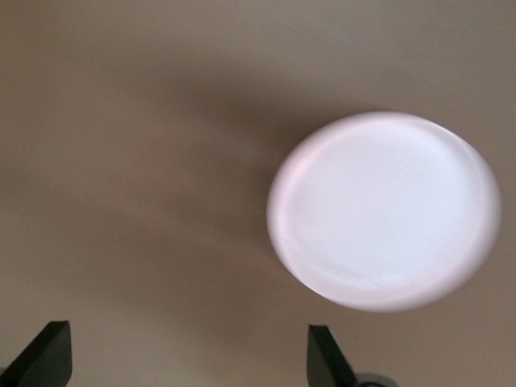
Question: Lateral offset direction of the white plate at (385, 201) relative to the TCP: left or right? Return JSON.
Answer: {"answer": "right"}

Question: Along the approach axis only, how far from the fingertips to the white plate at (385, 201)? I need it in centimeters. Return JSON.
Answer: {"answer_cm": 20.5}

